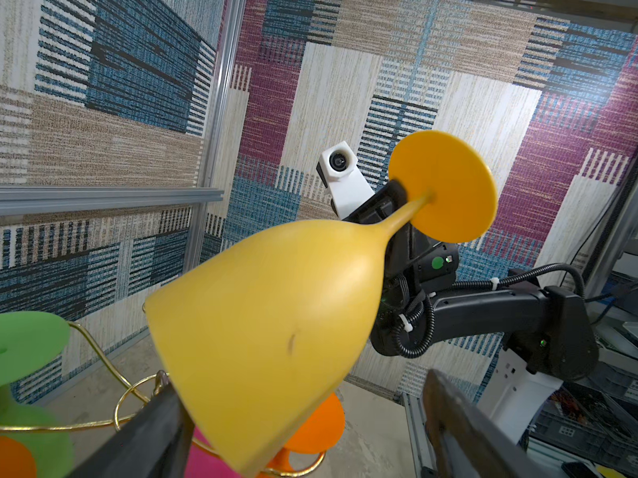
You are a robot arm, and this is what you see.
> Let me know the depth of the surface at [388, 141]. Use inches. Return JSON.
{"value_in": 27.0}
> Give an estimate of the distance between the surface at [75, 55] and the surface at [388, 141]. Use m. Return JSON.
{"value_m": 0.624}
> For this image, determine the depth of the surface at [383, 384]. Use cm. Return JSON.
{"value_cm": 81.8}
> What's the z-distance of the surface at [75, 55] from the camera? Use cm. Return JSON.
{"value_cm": 38.9}
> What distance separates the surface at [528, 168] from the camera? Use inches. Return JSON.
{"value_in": 25.6}
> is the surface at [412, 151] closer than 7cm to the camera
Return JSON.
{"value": false}
